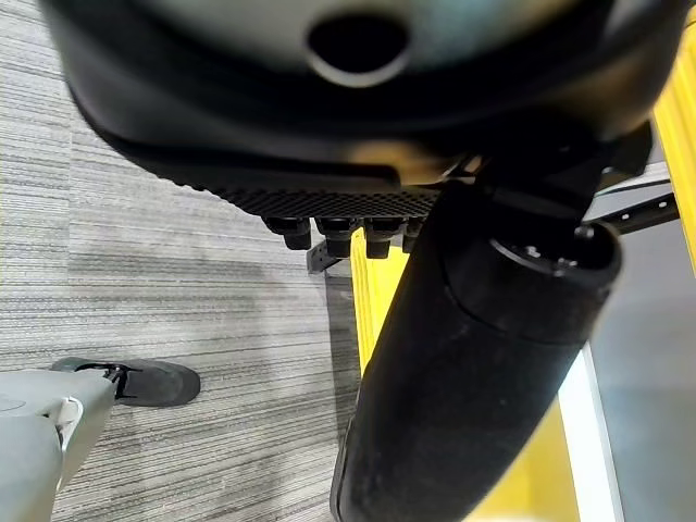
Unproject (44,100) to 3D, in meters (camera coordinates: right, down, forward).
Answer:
(-0.486, -0.262, 0.492)

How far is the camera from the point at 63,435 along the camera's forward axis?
249 mm

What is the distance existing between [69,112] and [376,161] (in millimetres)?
680

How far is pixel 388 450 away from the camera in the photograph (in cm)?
7.8

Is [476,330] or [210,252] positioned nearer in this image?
[476,330]

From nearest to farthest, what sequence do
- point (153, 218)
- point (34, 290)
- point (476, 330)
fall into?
point (476, 330) → point (34, 290) → point (153, 218)

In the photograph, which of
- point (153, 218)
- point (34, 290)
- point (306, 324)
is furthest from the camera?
point (306, 324)

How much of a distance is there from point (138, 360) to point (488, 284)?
1.903ft

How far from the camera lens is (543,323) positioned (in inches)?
2.52

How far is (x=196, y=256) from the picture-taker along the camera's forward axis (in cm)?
56.1

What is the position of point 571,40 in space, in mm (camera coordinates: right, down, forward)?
(25, -29, 41)

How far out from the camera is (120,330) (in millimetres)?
492

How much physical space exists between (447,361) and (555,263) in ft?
0.09

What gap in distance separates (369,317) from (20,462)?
0.38 metres

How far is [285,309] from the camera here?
62.5cm

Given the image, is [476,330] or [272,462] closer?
[476,330]

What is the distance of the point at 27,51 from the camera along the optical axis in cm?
49.1

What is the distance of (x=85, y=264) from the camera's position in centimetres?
48.4

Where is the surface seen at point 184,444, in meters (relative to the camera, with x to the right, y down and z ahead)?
(-0.279, 0.262, 0.511)

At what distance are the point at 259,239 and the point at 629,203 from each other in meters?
0.63

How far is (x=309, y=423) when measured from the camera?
613mm

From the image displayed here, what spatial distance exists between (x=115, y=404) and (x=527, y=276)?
23.53 inches

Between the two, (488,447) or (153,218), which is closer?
(488,447)
